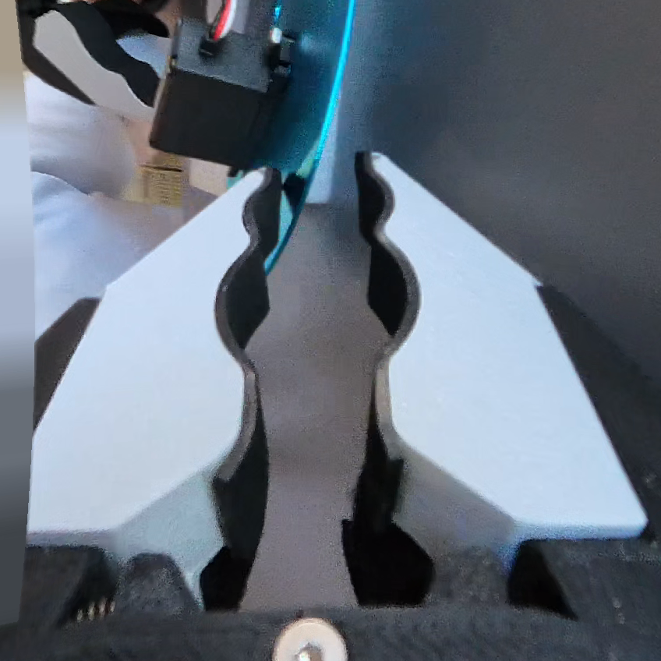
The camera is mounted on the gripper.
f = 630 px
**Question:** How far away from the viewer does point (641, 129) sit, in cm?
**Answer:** Roughly 10.3cm from the viewpoint.

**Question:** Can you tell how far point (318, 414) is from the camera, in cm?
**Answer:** The depth is 20.8cm.

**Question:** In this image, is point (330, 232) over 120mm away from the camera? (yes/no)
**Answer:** yes

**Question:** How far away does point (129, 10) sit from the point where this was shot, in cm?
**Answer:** It's about 25.4cm away.

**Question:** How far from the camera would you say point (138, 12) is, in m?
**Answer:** It's roughly 0.257m from the lens.

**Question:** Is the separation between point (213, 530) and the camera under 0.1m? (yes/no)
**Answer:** yes

